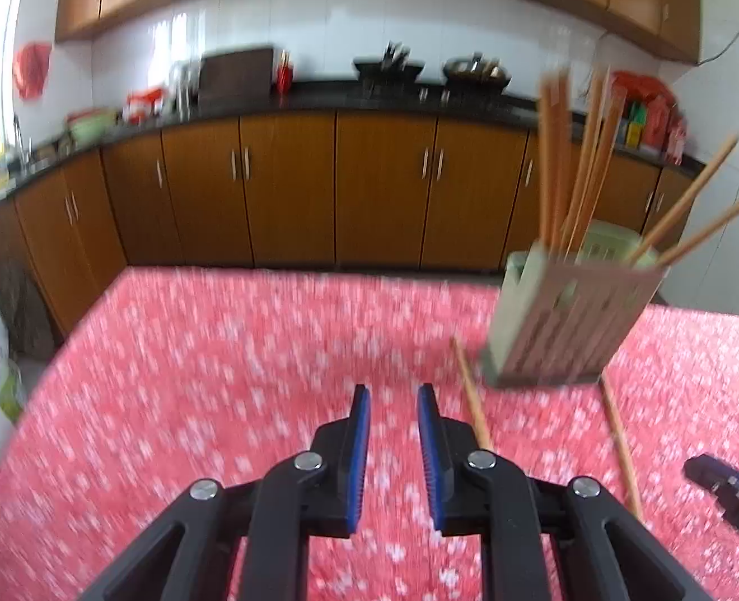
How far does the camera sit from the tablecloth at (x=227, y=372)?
29.1 centimeters
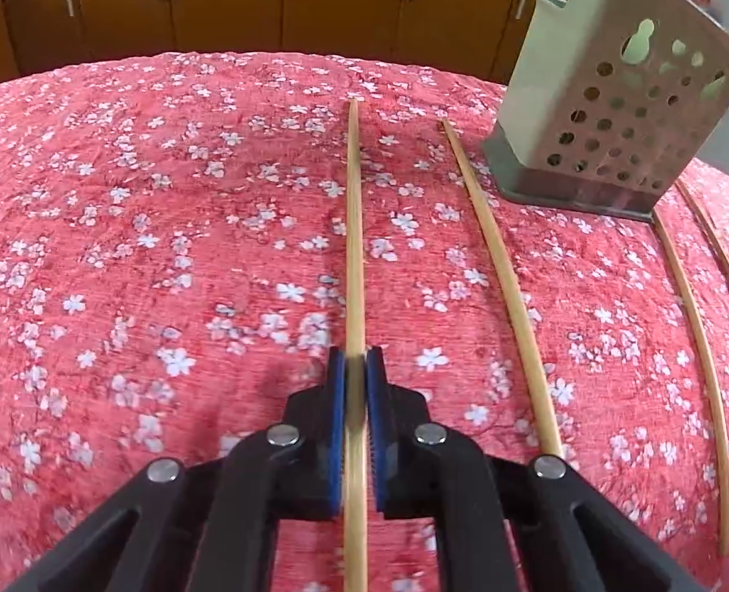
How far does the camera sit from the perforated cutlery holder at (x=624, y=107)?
14.0 centimeters
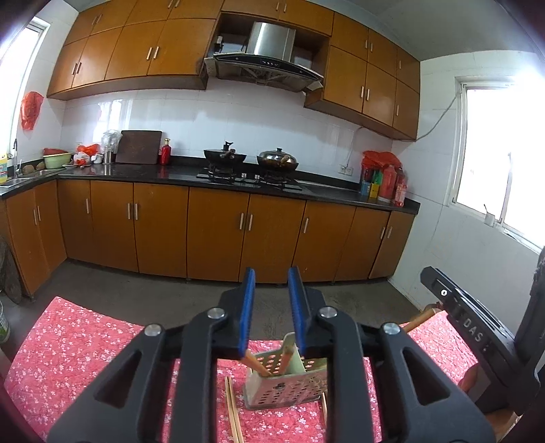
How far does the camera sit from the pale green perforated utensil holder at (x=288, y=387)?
20.5 centimeters
